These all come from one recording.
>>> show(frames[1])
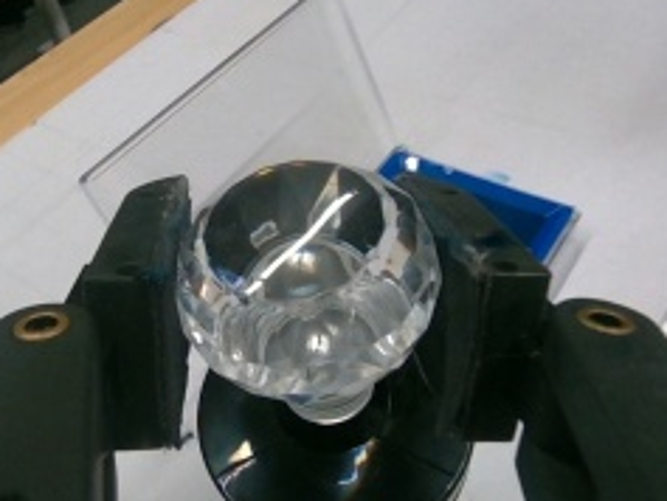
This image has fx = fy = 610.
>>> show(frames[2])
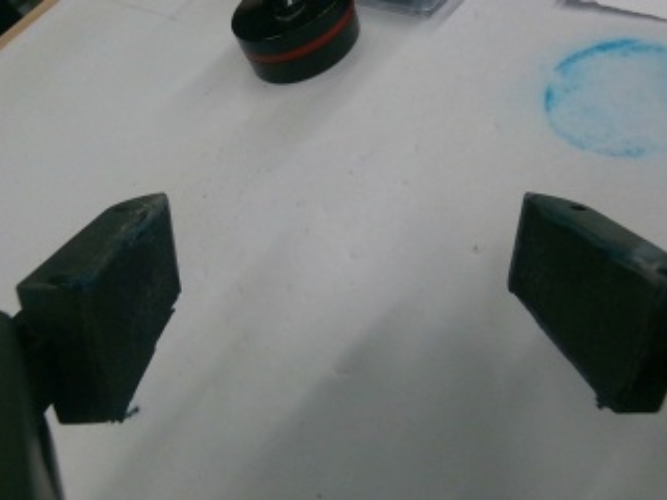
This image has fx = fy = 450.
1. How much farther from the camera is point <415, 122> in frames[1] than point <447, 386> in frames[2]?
224 millimetres
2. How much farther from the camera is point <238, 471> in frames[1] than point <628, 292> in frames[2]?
31 millimetres
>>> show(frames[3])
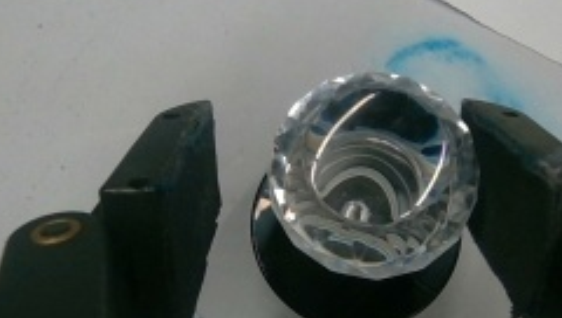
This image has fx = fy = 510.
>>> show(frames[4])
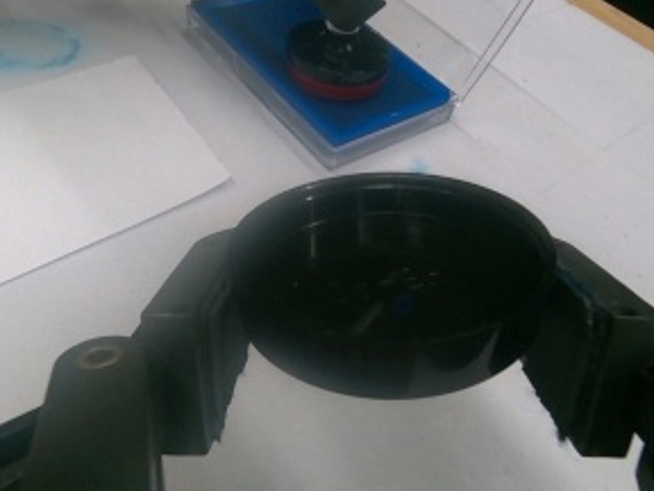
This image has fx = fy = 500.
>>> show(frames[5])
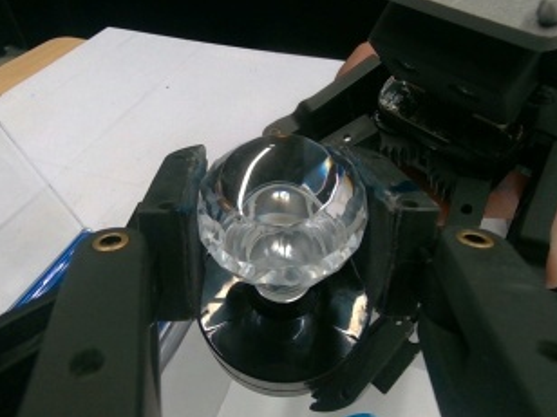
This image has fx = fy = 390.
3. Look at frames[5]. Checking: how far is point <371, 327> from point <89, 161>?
295 millimetres
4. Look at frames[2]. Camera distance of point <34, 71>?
291 millimetres
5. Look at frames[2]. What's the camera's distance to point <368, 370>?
120 millimetres
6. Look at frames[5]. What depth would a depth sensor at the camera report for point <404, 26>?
122 millimetres
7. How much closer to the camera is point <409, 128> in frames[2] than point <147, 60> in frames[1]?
244 millimetres
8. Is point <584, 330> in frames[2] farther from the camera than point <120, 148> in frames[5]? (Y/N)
N
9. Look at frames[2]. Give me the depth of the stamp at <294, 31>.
176 millimetres
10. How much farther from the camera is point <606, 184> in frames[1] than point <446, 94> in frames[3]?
138 millimetres
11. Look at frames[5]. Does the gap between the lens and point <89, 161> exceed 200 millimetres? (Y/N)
Y
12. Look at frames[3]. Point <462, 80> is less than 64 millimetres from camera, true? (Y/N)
N
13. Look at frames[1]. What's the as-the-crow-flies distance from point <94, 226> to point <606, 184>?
246 millimetres
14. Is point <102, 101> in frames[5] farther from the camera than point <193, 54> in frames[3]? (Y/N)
Y
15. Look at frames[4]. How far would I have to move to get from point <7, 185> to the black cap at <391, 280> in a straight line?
171 millimetres
